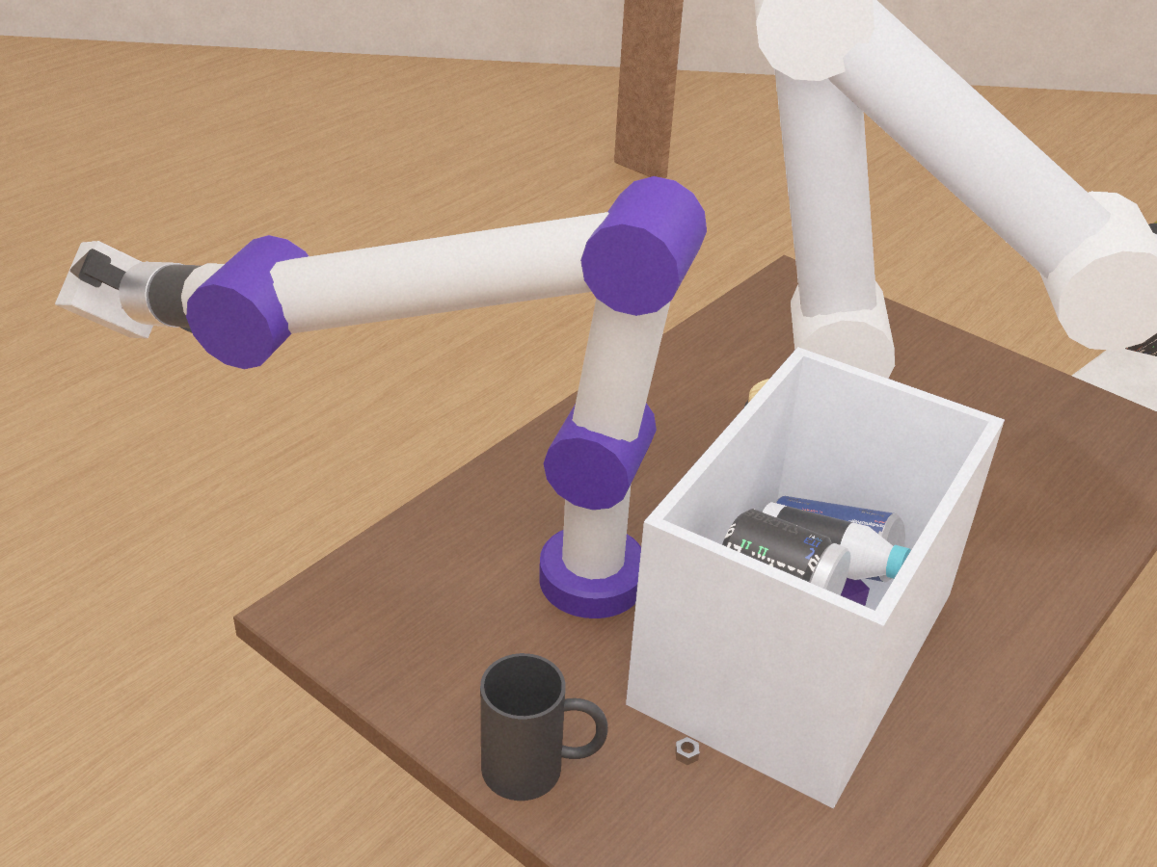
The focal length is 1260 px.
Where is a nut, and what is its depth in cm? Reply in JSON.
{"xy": [686, 746], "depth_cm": 109.2}
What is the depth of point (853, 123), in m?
1.219
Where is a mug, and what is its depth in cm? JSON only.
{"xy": [528, 741], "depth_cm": 99.9}
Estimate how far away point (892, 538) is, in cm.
118.4
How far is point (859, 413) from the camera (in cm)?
119.0
